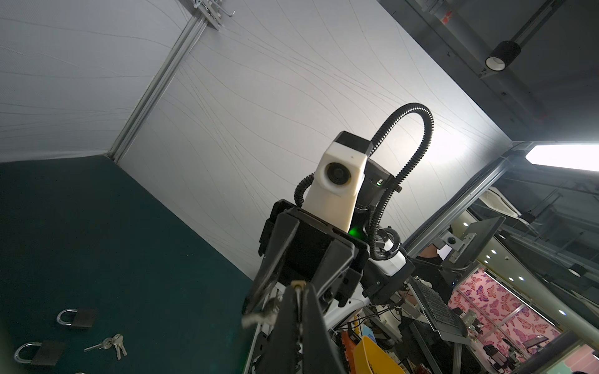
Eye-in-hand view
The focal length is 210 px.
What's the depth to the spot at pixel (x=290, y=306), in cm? 7.8cm
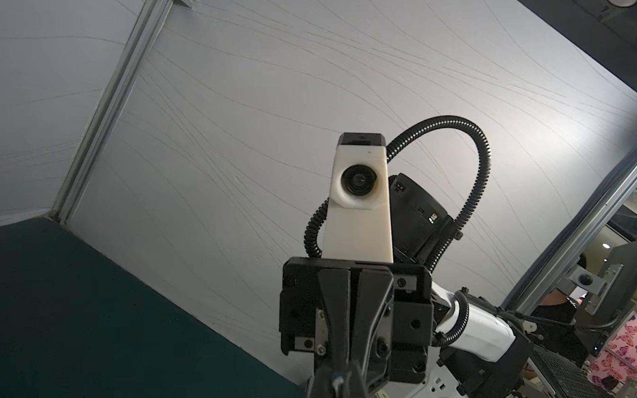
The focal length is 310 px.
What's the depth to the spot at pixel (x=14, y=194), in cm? 67.1cm
